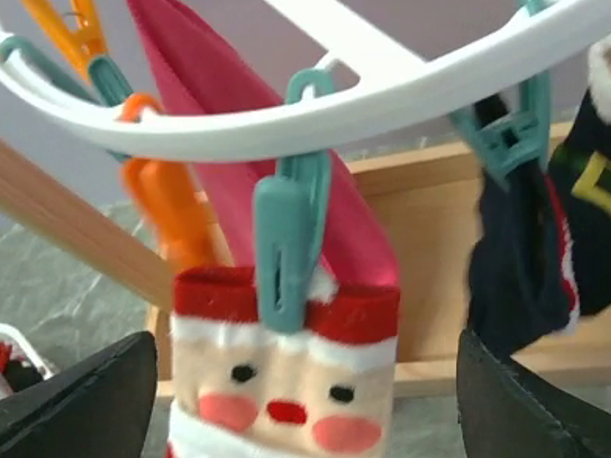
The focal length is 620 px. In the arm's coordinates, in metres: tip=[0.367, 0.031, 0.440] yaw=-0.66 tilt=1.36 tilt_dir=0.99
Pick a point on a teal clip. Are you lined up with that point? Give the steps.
Teal clip: pixel (289, 235)
Spot straight below the gripper: (346, 382)
Offset right in the picture ≈ -0.002 m
Offset up in the picture ≈ 0.029 m
Picture right, in the arm's axes = (cos(yaw), sin(yaw)) = (cos(-0.66), sin(-0.66)) = (0.790, -0.613)
Picture up, in the arm's axes = (-sin(yaw), cos(yaw)) = (0.613, 0.790)
Move = offset right × picture right + offset up × picture up = -0.002 × (0.790, -0.613) + 0.029 × (0.613, 0.790) = (0.016, 0.024) m
New position = tip + move = (0.367, 0.031) + (0.016, 0.024) = (0.383, 0.055) m
Length of the move = √(0.016² + 0.024²) = 0.029 m
Lined up (within 0.02 m)? 0.029 ≥ 0.02, so no
